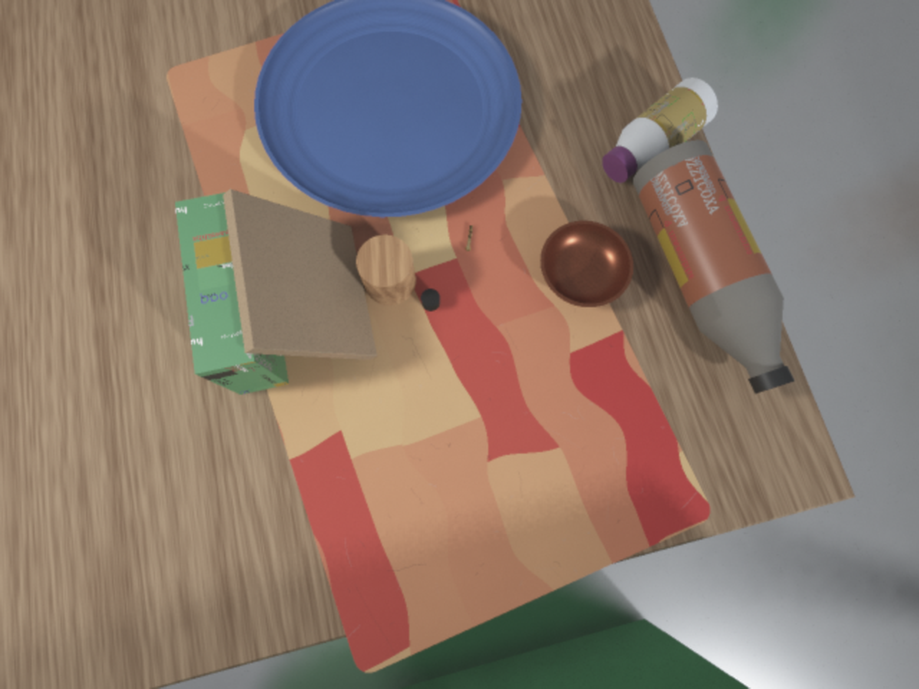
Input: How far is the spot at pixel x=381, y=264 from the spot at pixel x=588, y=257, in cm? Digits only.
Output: 18.7
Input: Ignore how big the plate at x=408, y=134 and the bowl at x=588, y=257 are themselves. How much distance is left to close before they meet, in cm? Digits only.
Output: 7.9
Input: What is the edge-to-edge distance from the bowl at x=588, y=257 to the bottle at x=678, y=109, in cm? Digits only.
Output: 5.1
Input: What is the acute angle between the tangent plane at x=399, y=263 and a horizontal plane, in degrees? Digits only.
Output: 0
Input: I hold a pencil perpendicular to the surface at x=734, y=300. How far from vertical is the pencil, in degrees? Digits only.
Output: 32
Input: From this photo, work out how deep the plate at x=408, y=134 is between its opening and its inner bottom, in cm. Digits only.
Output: 1.4
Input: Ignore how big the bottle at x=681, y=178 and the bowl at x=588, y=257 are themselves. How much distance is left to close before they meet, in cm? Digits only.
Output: 2.8
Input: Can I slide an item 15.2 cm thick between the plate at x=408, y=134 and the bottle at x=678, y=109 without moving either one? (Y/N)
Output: N
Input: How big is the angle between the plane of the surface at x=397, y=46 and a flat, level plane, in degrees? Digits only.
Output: 0
